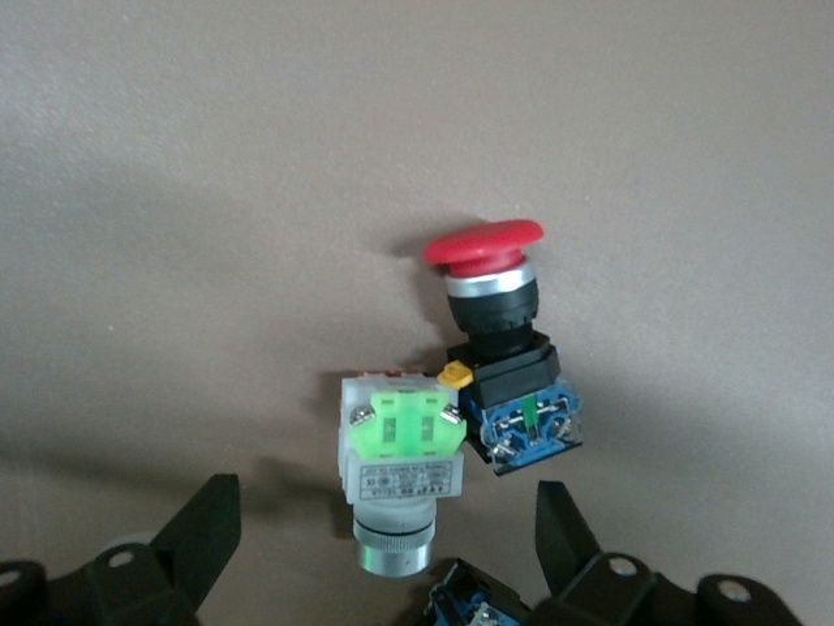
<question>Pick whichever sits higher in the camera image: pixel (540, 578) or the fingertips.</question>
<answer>In the camera image, the fingertips appear higher than pixel (540, 578).</answer>
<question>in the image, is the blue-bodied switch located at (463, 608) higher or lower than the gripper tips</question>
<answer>In the image, the blue-bodied switch located at (463, 608) appears lower than the gripper tips.</answer>
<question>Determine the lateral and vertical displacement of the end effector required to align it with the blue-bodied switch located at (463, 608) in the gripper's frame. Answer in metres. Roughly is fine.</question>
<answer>The gripper should go 0.03m to the right and 0.04m down.</answer>
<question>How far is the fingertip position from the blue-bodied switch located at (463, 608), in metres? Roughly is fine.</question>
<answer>My estimate: 0.05m.</answer>
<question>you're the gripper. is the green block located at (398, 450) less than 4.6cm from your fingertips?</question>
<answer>yep</answer>
